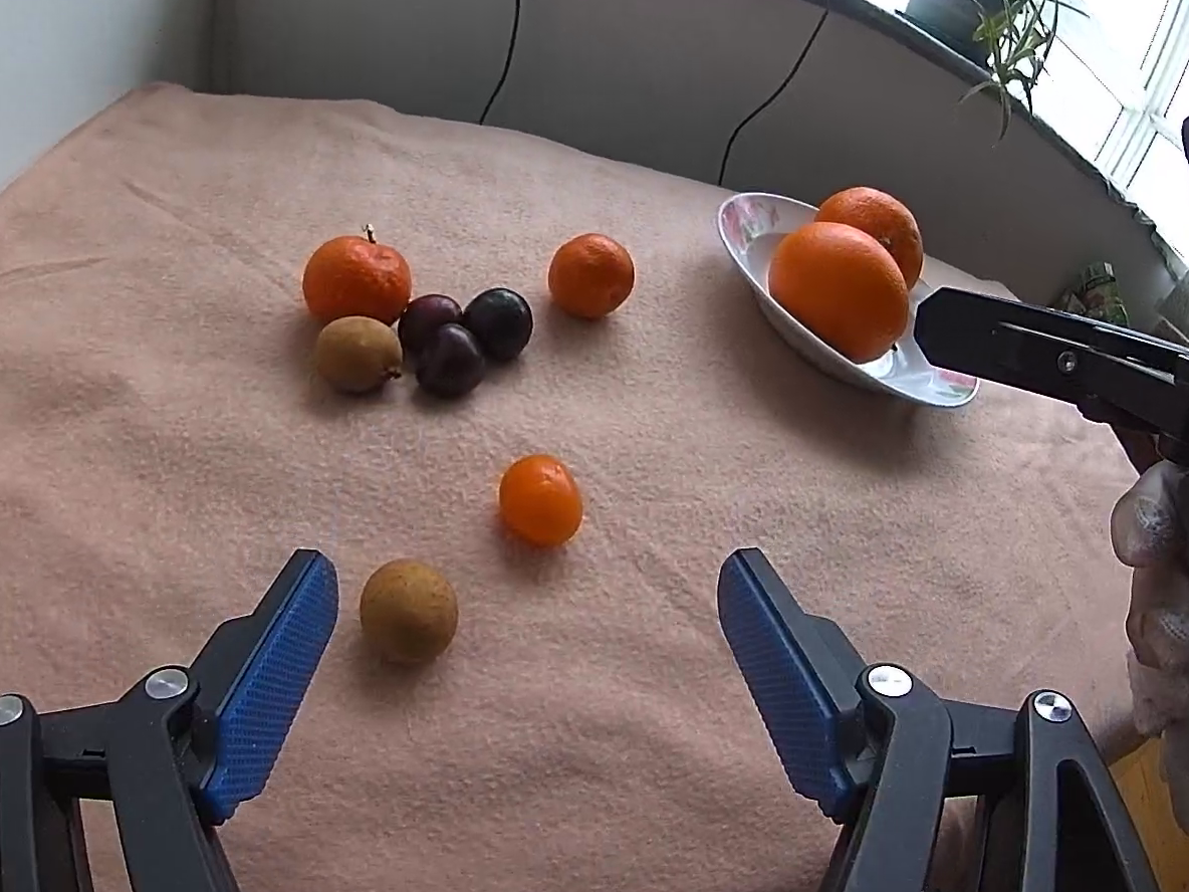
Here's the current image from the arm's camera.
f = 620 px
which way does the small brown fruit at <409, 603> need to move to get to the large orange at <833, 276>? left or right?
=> right
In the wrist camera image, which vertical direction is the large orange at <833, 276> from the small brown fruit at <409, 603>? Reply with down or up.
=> up
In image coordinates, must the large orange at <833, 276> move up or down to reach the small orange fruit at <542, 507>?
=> down
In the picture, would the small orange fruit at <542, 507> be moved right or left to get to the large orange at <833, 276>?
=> right
